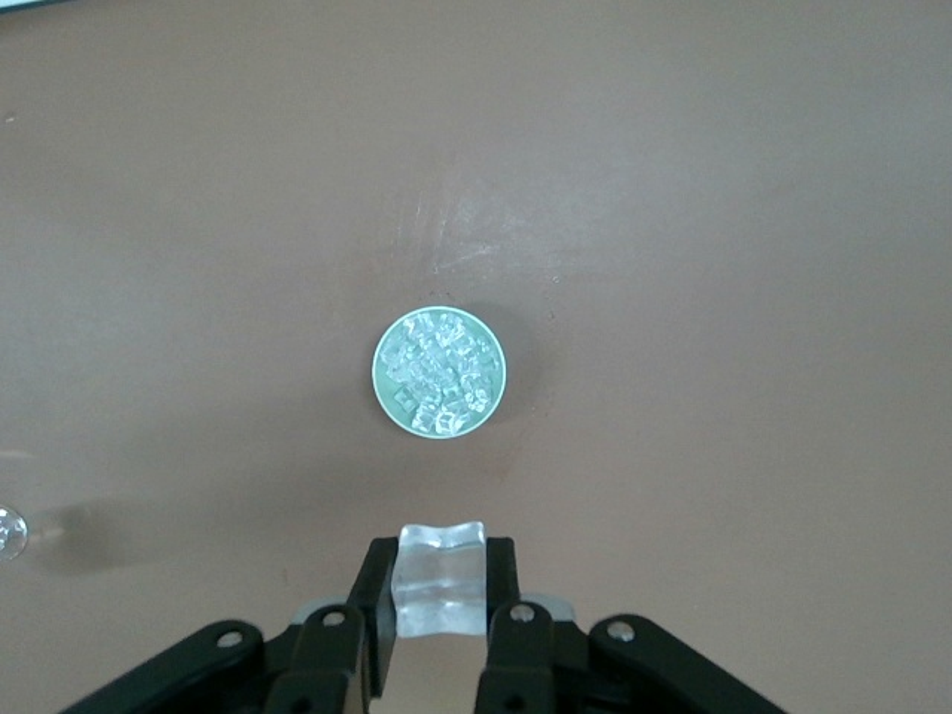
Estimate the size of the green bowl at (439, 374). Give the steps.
Real size ~ 13.5 cm
Opposite edges: (372, 373), (506, 373)
Size in pixels = 506 - 372 = 134 px
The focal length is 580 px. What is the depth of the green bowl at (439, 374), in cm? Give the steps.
Distance = focal length * real size / size in pixels = 580 * 13.5 / 134 = 58.4 cm
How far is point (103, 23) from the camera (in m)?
0.59
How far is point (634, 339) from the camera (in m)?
0.63
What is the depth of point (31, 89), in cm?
59.4
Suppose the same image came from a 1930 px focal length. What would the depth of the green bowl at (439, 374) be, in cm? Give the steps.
Distance = focal length * real size / size in pixels = 1930 * 13.5 / 134 = 194.4 cm
